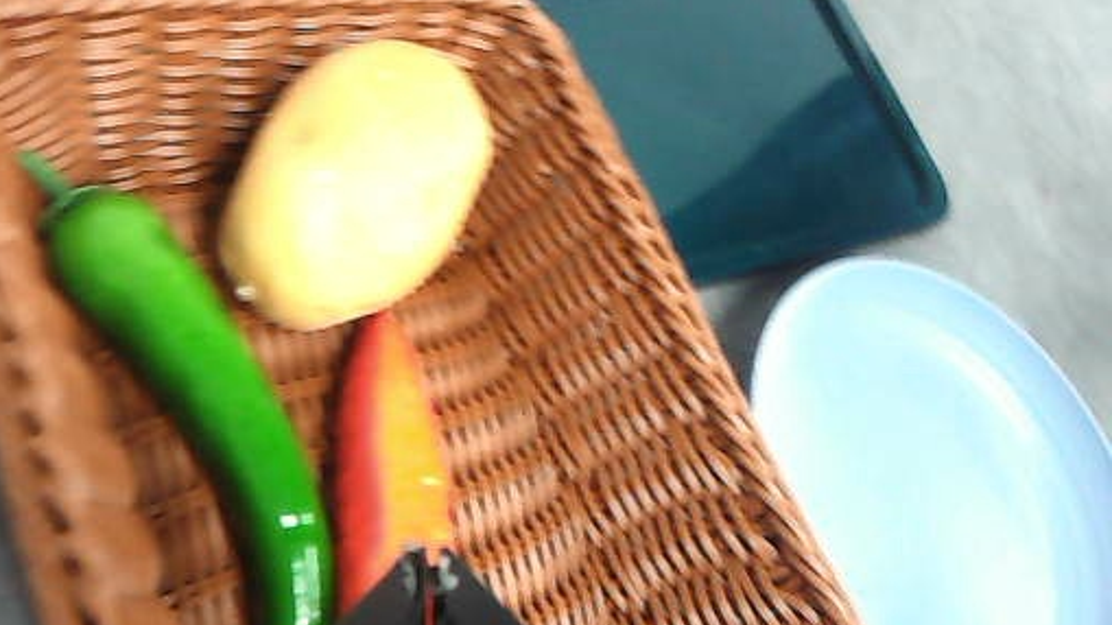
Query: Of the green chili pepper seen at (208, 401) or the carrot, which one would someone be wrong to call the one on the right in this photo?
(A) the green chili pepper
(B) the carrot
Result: (A)
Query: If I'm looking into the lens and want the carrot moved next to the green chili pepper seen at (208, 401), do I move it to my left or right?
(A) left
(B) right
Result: (B)
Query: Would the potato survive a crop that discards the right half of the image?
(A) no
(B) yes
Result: (B)
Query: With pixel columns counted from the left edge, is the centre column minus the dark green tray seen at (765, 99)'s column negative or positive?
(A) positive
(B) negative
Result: (B)
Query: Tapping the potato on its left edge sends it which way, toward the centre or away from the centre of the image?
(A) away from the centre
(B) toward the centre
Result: (B)
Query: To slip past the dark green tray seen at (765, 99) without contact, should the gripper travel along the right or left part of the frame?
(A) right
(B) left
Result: (B)
